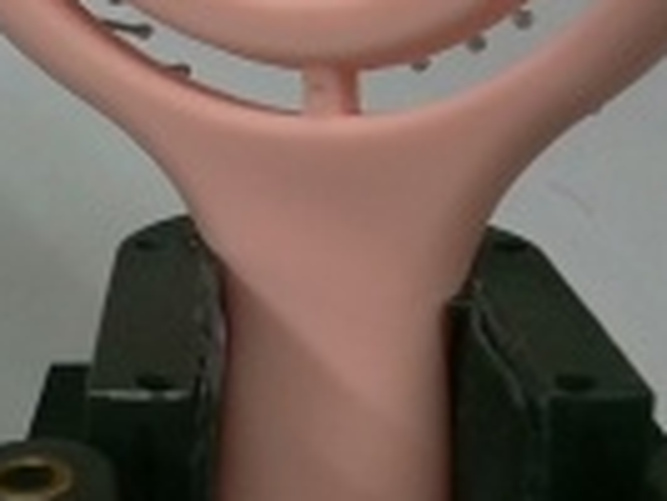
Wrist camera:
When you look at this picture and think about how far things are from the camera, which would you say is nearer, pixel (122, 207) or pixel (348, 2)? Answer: pixel (348, 2)
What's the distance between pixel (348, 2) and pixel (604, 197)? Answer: roughly 166 millimetres
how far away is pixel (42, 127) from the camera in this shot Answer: roughly 256 millimetres
